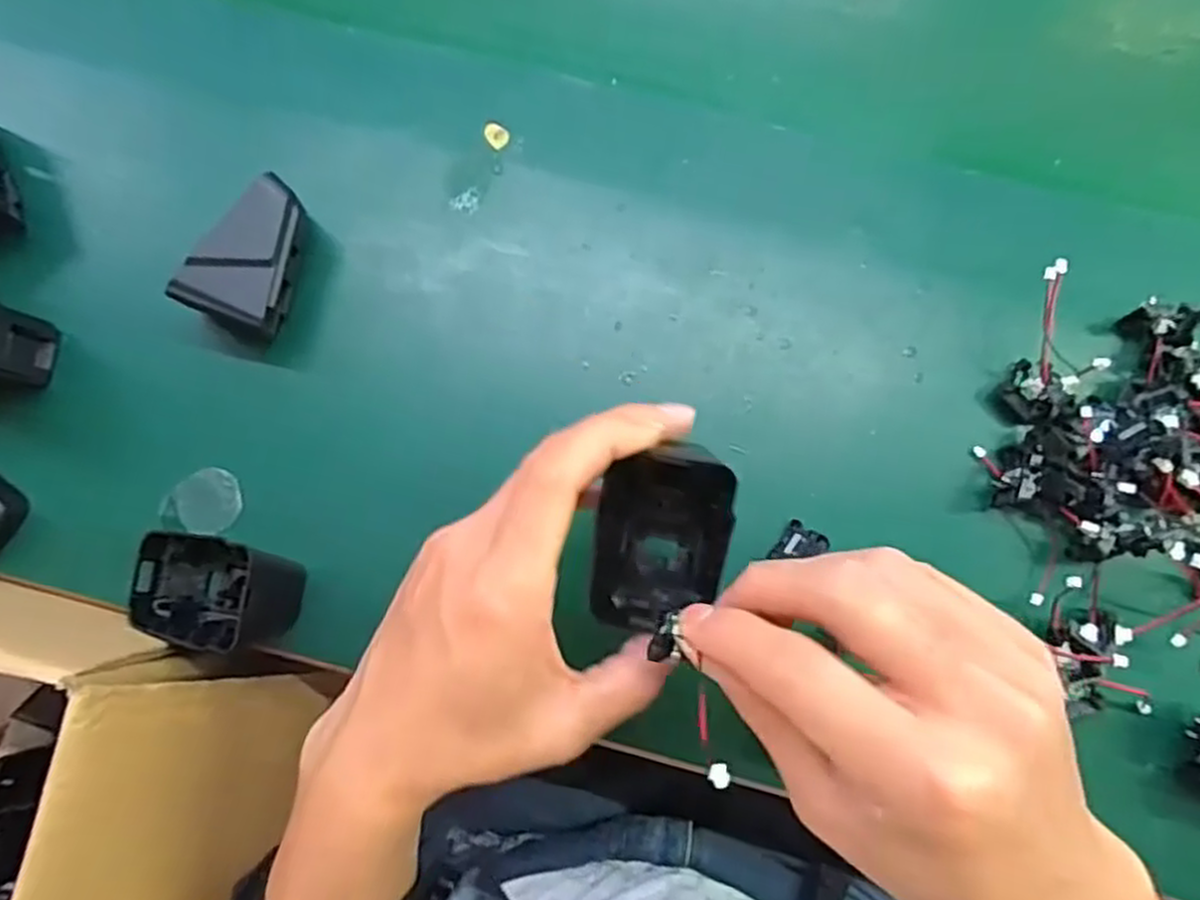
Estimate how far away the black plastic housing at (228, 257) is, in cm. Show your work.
Endpoints: (291, 189), (215, 321)
Real span ≈ 6.7 cm
Span in the image = √((291 − 215)² + (321 − 189)²) = 152 px
Focal length ≈ 750 px
Depth = focal length × real span ÷ span in the image = 750 × 6.7 ÷ 152 = 33.1 cm
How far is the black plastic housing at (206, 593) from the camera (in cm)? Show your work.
Endpoints: (130, 592), (304, 592)
Real span ≈ 7.6 cm
Span in the image = 304 − 130 = 174 px
Depth = focal length × real span ÷ span in the image = 750 × 7.6 ÷ 174 = 32.8 cm
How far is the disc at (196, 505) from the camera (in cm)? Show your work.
Endpoints: (160, 503), (243, 503)
Real span ≈ 3.8 cm
Span in the image = 243 − 160 = 83 px
Depth = focal length × real span ÷ span in the image = 750 × 3.8 ÷ 83 = 34.3 cm
